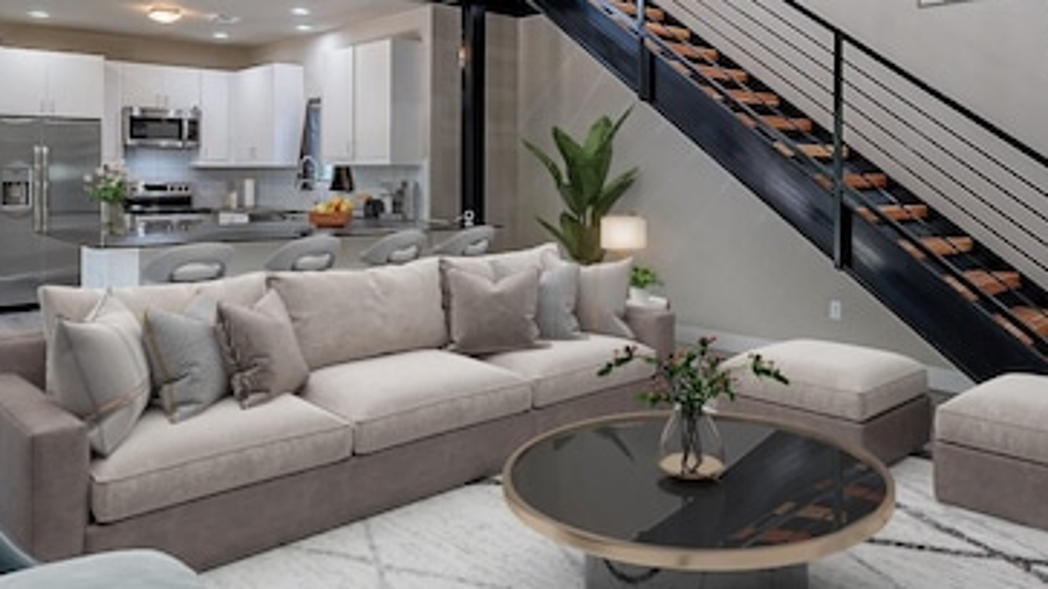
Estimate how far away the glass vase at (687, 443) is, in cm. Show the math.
Edge pixels: (677, 405), (677, 480)
Actual size ~ 23.5 cm
Size in the image = 480 - 405 = 75 px
Focal length ~ 850 px
Distance = focal length * actual size / size in the image = 850 * 23.5 / 75 = 266.3 cm
